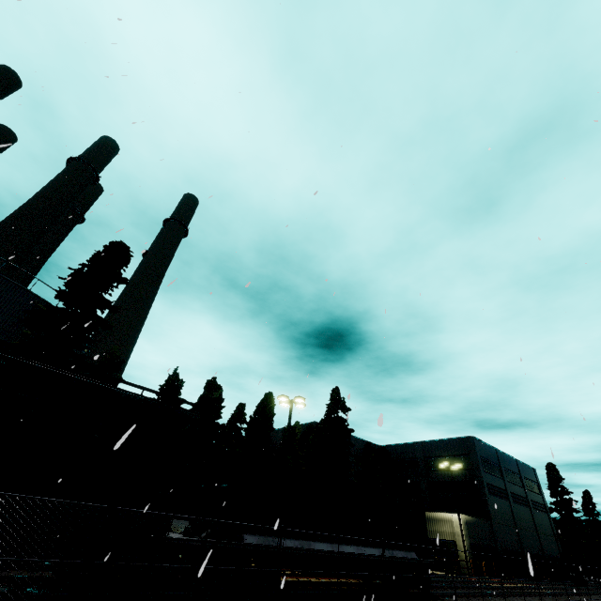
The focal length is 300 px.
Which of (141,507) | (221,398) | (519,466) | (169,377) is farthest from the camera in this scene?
(519,466)

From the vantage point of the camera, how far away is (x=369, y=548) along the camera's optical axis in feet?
43.6

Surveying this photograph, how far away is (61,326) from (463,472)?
164ft

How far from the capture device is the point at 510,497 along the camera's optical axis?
1711 inches

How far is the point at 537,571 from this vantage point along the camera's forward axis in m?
39.2

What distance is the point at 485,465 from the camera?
141 feet

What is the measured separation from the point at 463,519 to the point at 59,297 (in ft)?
143

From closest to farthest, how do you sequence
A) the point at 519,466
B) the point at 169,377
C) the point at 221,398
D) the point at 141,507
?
the point at 141,507, the point at 221,398, the point at 169,377, the point at 519,466

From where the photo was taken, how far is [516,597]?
18703 millimetres

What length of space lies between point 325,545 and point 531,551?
49756 millimetres

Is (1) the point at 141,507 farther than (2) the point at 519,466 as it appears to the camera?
No

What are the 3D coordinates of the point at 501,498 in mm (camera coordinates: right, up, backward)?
(28174, -27649, -42031)

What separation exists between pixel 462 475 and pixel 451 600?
1282 inches

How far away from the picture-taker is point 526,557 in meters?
39.5

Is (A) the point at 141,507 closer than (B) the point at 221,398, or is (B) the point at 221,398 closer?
(A) the point at 141,507

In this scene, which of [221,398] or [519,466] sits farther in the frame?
[519,466]

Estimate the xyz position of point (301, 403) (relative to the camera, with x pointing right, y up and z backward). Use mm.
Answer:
(110, -8047, -23516)

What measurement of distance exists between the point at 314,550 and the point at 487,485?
41448 millimetres

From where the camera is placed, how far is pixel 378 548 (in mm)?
13641

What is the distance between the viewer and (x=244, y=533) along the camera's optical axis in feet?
33.8

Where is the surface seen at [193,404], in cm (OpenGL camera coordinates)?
(-390, -380, -1101)

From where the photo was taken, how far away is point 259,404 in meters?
38.1

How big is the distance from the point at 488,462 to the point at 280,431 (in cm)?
3175
